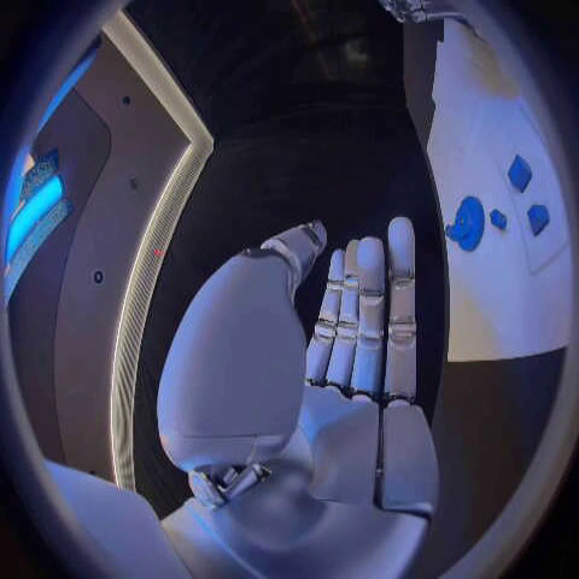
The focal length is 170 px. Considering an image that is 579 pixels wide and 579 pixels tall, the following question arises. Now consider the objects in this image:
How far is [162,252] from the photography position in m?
1.135

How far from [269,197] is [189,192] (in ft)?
3.347

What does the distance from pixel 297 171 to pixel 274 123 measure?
59.9 cm

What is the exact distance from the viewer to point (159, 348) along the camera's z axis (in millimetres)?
926

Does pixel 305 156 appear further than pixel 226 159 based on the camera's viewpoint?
No

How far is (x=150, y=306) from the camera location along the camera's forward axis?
109.7 centimetres

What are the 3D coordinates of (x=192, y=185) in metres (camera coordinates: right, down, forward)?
(-0.954, -0.799, 1.283)

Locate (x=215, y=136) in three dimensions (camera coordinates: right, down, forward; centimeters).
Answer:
(-86.2, -137.9, 142.6)

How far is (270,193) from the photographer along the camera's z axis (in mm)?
826

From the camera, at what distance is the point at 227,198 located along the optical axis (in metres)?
0.978

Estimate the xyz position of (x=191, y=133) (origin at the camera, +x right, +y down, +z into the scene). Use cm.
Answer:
(-104.7, -130.2, 121.5)

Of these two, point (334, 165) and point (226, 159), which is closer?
point (334, 165)

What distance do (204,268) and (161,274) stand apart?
634 mm

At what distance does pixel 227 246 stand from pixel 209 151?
123.3 centimetres

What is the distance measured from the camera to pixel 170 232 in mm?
1178

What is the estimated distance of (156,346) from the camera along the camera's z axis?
3.104 ft

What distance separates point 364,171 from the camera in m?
0.634

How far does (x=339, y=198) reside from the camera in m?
0.659

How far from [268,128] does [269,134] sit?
0.091 m

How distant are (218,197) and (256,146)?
41.2cm

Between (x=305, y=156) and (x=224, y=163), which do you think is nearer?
(x=305, y=156)
